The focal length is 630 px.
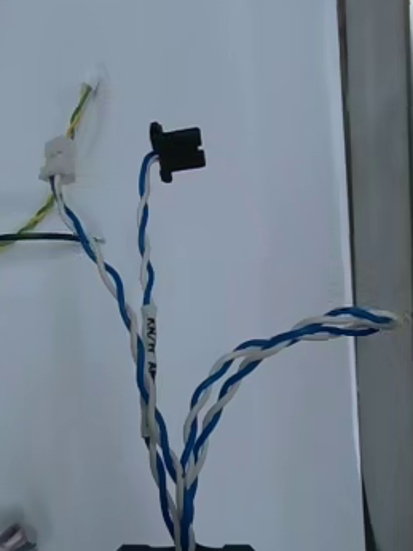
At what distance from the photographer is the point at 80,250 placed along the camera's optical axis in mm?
194

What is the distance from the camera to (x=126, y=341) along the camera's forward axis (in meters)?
0.198

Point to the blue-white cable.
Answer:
(152,338)

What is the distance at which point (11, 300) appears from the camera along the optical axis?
19.5 centimetres

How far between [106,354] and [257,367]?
0.048 metres

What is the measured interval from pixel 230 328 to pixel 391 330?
0.158ft

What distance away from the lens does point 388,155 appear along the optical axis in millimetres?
175

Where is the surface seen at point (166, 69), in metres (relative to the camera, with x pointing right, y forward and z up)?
(-0.012, 0.187, 0.062)

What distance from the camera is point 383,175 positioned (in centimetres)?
17.9

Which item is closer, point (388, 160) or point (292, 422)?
point (388, 160)

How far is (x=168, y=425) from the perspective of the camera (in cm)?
20.2

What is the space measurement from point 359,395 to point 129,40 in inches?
5.11

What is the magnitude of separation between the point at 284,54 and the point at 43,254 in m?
0.095

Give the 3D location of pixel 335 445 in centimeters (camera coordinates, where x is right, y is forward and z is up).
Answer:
(4.1, 20.3, -5.4)

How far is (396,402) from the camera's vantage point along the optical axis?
0.182 metres

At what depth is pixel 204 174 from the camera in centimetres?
19.1
